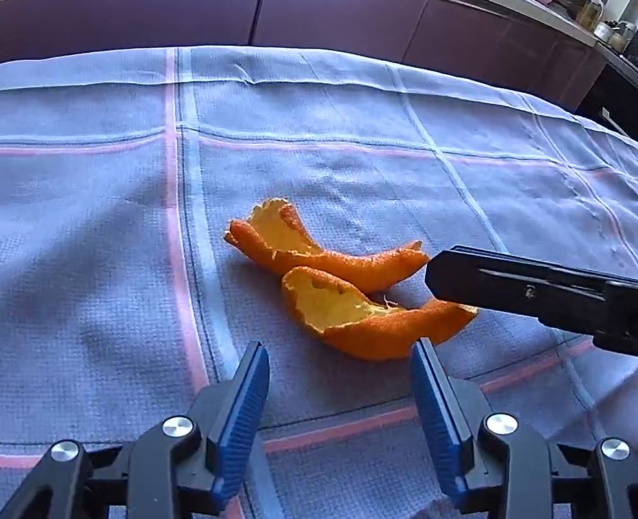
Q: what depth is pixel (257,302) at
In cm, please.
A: Approx. 15.0 cm
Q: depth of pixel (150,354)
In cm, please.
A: Approx. 12.5 cm
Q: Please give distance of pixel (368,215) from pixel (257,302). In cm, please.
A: Approx. 7.7 cm
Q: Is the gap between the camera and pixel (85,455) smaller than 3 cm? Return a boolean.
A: False
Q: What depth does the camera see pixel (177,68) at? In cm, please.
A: Approx. 23.0 cm
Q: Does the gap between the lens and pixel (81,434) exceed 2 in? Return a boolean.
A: True
